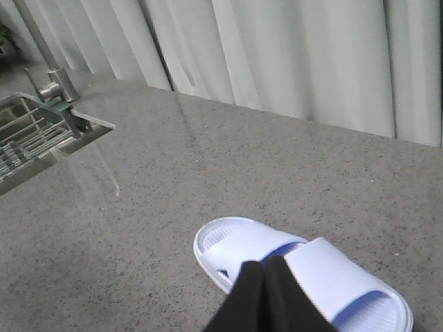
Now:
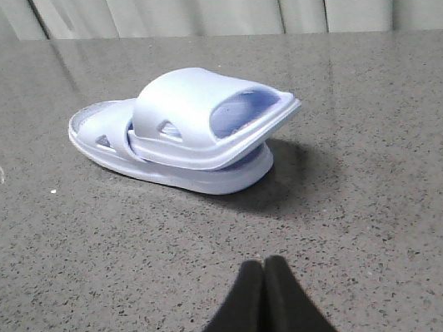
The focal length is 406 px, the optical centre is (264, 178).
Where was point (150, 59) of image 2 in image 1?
[263, 144]
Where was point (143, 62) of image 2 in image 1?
[257, 147]
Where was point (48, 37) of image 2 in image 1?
[173, 90]
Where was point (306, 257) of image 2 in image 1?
out of view
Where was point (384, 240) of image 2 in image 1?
out of view
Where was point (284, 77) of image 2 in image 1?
[391, 206]
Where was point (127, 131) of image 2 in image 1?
hidden
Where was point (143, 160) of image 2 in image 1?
hidden
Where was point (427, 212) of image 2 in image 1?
out of view
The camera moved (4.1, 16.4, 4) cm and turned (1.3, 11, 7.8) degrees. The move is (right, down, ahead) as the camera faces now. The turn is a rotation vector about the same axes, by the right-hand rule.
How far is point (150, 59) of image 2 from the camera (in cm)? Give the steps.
Same point in image 1: (263, 144)
Lens distortion: small
Corrected for the turn = (263, 144) rotated by (-1.3, -11, -7.8) degrees = (180, 159)
Parallax in y = 159 − 59 = 100 px
Pixels from centre = 159 − 178 = -19 px
Depth = (focal length × move down − pixels from centre × move ahead) / parallax = (406 × 16.4 − (-19) × 4) / 100 = (6658.4 − (-76)) / 100 = 6734.4 / 100 = 67.3 cm
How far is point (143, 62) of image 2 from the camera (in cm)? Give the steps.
Same point in image 1: (257, 147)
Lens distortion: small
Corrected for the turn = (257, 147) rotated by (-1.3, -11, -7.8) degrees = (174, 162)
Parallax in y = 162 − 62 = 100 px
Pixels from centre = 162 − 178 = -16 px
Depth = (focal length × move down − pixels from centre × move ahead) / parallax = (406 × 16.4 − (-16) × 4) / 100 = (6658.4 − (-64)) / 100 = 6722.4 / 100 = 67.2 cm
